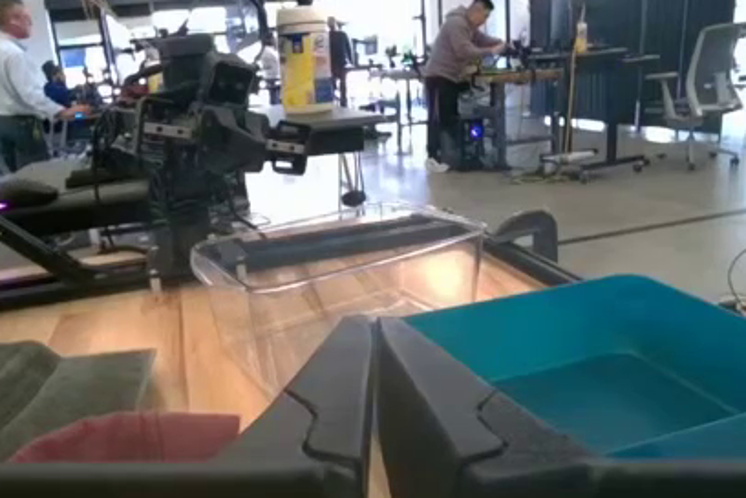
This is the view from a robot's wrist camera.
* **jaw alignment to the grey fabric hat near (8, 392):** 9.7 inches to the left / 8.2 inches down.
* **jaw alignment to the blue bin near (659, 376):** 9.7 inches to the right / 7.8 inches down.
